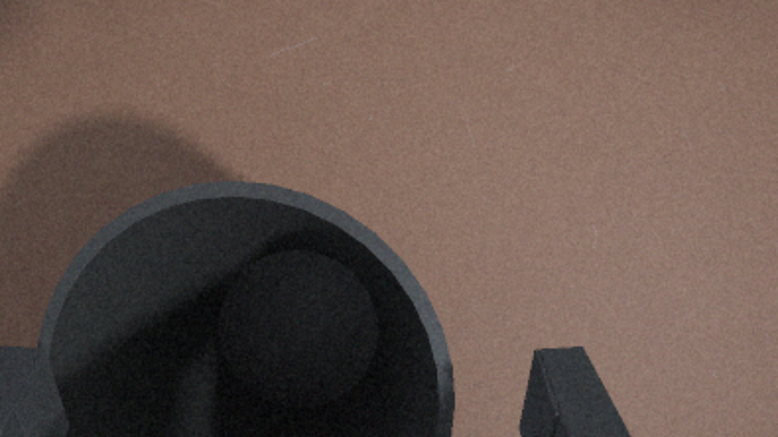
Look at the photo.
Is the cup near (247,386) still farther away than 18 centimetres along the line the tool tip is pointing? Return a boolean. false
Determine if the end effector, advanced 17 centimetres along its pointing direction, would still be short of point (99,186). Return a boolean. false
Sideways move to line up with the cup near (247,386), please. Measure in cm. left: 2.1
